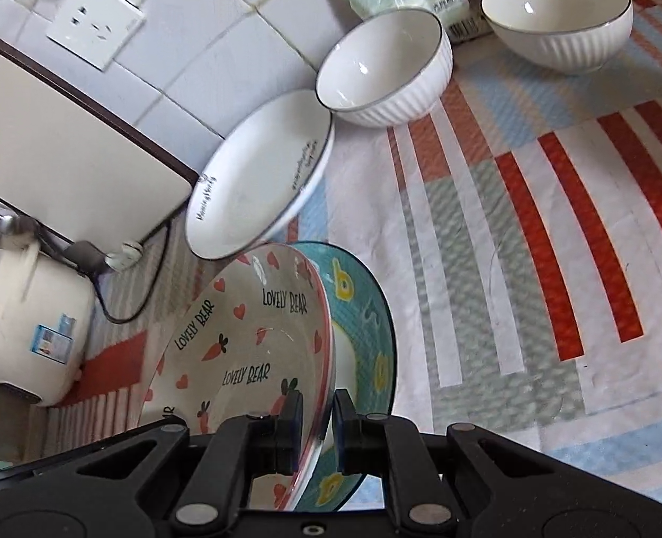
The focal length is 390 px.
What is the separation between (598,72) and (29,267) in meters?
0.746

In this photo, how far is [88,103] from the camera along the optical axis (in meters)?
0.363

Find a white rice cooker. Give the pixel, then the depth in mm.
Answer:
[27,331], 469 mm

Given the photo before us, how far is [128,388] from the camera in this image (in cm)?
41.7

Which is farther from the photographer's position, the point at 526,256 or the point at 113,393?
the point at 113,393

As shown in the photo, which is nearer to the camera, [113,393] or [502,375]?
[502,375]

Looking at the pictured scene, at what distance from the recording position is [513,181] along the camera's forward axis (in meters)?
0.227

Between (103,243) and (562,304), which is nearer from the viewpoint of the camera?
(562,304)

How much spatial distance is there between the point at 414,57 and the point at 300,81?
162mm

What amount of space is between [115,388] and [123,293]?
0.495ft

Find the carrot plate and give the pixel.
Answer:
(240, 347)

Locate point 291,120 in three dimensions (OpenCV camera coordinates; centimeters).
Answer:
(-4.0, -15.7, 39.5)

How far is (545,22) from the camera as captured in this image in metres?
0.230

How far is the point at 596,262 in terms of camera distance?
0.175 meters

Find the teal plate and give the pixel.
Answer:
(366, 326)

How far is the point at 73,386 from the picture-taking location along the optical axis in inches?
21.67

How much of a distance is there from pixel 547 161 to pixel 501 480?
218 millimetres

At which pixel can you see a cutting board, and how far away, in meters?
(64, 156), 0.413 meters

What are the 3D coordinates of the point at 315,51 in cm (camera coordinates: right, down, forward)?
(-1.3, -23.4, 37.6)

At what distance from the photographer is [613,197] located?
0.593 ft

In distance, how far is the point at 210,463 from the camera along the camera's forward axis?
0.069 metres
